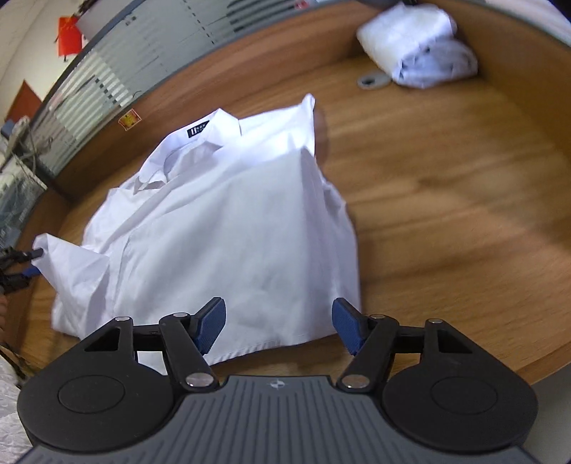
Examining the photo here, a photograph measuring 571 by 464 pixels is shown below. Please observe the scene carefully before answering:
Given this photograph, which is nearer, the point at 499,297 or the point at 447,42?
the point at 499,297

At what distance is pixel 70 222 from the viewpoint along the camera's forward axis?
63.1 cm

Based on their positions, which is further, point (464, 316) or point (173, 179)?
point (173, 179)

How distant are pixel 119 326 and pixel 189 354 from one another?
28 millimetres

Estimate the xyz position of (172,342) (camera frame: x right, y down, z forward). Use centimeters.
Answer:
(-3.0, 2.9, 6.9)

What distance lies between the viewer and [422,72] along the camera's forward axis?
0.863ft

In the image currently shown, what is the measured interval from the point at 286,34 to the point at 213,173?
325 millimetres

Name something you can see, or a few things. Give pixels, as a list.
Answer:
- shirt (232, 213)
- grey cable grommet (373, 80)

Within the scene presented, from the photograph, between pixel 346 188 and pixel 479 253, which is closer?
pixel 479 253

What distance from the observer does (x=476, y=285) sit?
0.478ft

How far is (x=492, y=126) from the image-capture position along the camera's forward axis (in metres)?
0.201

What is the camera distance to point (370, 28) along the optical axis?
331 mm

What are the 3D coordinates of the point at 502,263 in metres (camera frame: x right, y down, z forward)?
(0.162, 0.016, 0.142)

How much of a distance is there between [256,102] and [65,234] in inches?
25.36

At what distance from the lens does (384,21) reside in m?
0.311

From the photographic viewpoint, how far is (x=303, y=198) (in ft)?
0.510

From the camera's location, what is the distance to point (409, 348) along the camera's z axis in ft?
0.248

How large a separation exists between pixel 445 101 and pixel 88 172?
0.857m
